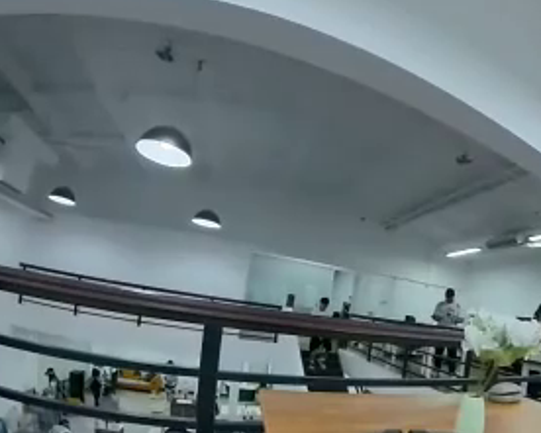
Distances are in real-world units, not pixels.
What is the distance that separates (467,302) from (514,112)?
174.90 inches

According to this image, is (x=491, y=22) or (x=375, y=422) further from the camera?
(x=491, y=22)

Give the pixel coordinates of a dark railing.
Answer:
(171,298)

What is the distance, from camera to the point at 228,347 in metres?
5.473

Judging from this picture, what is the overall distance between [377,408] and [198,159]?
15.160 feet

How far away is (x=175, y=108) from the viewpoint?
3.831 meters

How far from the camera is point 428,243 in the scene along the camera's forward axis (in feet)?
16.443

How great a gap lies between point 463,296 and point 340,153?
3.508 metres

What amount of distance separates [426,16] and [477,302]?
5012 mm

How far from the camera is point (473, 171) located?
135.74 inches

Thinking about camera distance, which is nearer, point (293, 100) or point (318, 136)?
point (293, 100)

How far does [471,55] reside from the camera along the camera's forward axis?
1426mm

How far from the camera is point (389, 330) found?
98.9 cm

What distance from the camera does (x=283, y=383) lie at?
0.970 m

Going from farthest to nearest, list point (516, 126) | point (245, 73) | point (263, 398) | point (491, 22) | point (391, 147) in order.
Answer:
point (391, 147), point (245, 73), point (491, 22), point (516, 126), point (263, 398)

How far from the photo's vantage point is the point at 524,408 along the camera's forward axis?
0.576m

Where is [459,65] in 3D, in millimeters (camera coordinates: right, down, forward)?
(923, -892, 1375)

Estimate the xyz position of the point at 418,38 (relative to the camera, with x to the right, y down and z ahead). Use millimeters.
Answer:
(664, -975, 1374)
